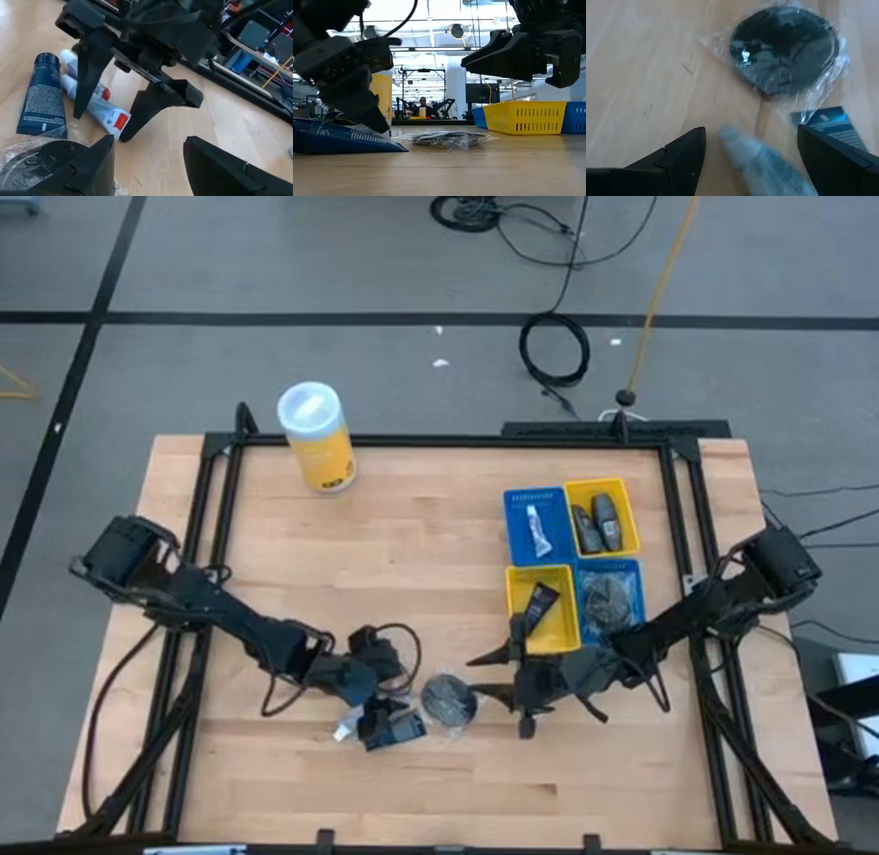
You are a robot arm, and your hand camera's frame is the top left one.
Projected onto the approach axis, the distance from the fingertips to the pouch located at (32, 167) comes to 5.5 cm.
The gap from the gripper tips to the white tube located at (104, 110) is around 14.9 cm.
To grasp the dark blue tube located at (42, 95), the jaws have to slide left.
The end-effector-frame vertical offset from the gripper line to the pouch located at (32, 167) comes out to 5.2 cm down.
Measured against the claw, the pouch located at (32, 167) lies left.
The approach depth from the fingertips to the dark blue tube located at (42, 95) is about 12.6 cm.
